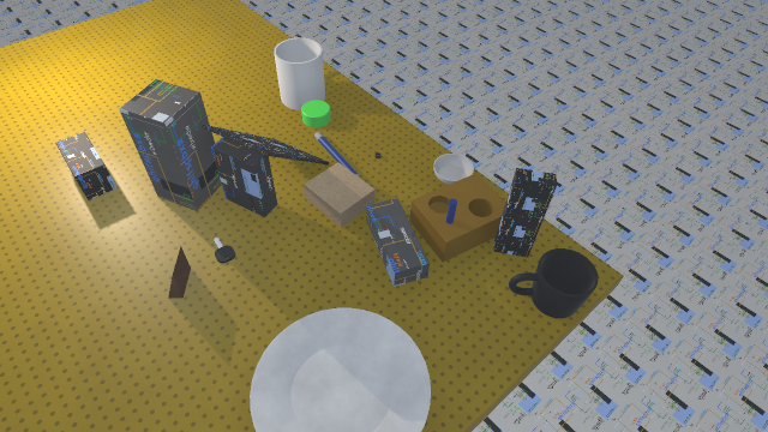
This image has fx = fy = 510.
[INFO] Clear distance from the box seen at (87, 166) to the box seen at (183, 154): 0.069 m
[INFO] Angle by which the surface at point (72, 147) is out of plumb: 90 deg
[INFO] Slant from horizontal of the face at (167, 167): 90 deg
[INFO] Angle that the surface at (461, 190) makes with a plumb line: 90 deg
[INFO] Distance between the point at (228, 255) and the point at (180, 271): 0.071 m
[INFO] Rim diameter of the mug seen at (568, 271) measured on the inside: 0.066 m
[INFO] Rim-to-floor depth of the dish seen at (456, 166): 0.016 m
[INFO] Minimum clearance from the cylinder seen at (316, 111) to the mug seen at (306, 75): 0.007 m
